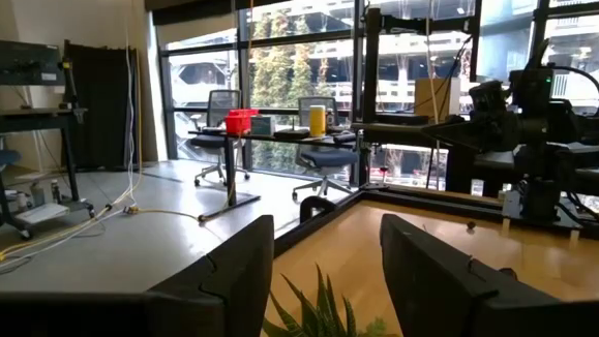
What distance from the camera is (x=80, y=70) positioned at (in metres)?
3.763

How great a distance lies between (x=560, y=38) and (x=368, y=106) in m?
1.899

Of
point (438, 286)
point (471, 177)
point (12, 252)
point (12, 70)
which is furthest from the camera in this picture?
point (12, 70)

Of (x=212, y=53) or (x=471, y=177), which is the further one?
(x=212, y=53)

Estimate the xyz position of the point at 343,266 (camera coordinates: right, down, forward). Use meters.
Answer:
(0.068, 0.150, 0.510)

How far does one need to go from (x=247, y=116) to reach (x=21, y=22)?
2.811m

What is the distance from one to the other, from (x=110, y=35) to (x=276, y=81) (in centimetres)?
208.2

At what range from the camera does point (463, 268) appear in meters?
0.069

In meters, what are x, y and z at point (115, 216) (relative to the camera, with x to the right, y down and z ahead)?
(-1.524, 0.398, 2.743)

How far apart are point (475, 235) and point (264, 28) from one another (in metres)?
3.427

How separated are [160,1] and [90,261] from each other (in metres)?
3.203

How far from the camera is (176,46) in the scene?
4.080m

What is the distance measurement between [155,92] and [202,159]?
1.017 m

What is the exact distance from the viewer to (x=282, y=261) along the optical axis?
1.718 feet

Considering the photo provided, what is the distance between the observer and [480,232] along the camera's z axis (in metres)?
0.634

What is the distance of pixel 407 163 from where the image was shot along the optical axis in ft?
9.522

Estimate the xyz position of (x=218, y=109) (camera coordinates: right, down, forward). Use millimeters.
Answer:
(-859, -631, 3560)

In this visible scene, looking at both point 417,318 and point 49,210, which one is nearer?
point 417,318

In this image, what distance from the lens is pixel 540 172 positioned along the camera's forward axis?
2.038 ft

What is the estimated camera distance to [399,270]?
8.7 centimetres

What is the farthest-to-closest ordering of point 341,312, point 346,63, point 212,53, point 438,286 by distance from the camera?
point 212,53
point 346,63
point 341,312
point 438,286

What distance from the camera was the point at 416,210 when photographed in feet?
2.466

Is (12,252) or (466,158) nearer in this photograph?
(466,158)
